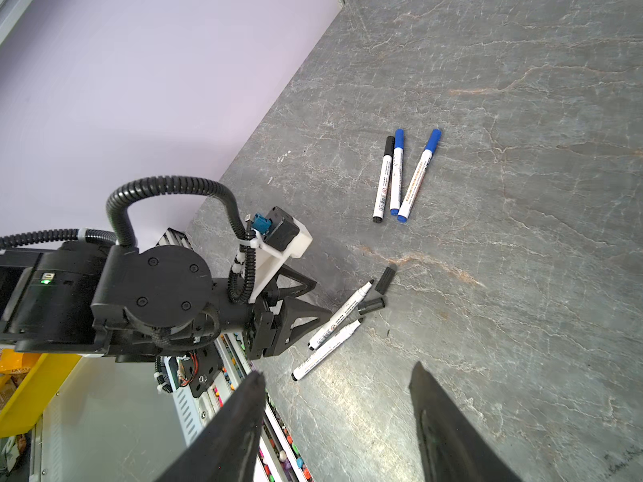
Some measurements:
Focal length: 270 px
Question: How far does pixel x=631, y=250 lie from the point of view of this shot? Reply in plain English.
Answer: The camera is separated from pixel x=631, y=250 by 0.24 m.

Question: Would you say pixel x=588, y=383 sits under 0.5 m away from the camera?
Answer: yes

